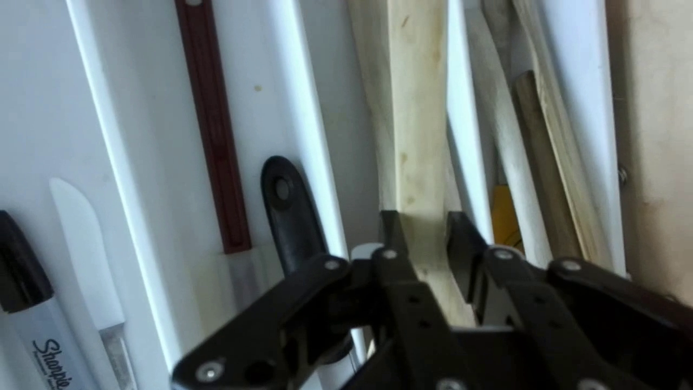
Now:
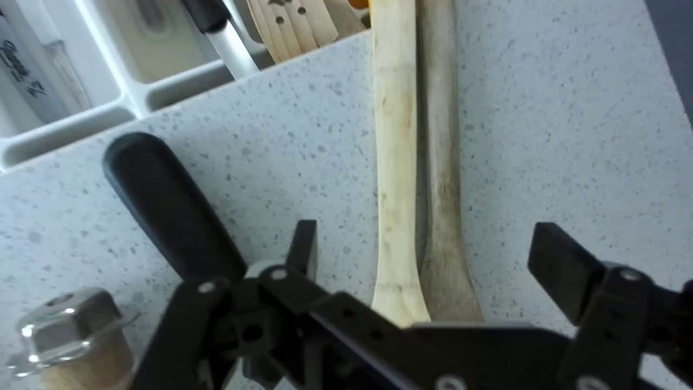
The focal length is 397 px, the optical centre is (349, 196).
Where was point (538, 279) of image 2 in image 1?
on the gripper
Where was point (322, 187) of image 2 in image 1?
out of view
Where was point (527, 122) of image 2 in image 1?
out of view
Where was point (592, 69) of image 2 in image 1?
out of view
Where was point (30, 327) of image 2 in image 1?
out of view
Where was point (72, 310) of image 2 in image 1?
out of view
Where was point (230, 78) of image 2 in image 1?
out of view
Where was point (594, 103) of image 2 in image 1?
out of view
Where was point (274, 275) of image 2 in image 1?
on the gripper
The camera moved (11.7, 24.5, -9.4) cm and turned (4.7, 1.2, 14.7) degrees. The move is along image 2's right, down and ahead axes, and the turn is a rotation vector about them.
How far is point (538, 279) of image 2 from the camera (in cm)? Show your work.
In image 1: it moves with the camera, so can't triangulate
Depth ≈ 15.5 cm
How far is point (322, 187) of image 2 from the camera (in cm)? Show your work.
In image 1: out of view, so can't triangulate
Depth ≈ 21.5 cm
